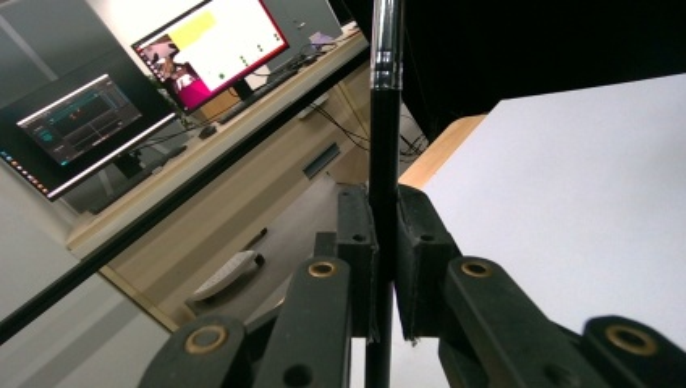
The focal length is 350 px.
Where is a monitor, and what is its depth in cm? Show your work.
Pixel: (211, 47)
Edges: (163, 86), (273, 20)
Apparent size = sqrt((273 - 163)**2 + (86 - 20)**2) = 128 px
True size ~ 60.8 cm
Distance from the camera = focal length * true size / apparent size = 350 * 60.8 / 128 = 166.2 cm
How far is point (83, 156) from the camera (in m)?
1.449
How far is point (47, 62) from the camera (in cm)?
165.4
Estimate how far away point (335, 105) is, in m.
1.641
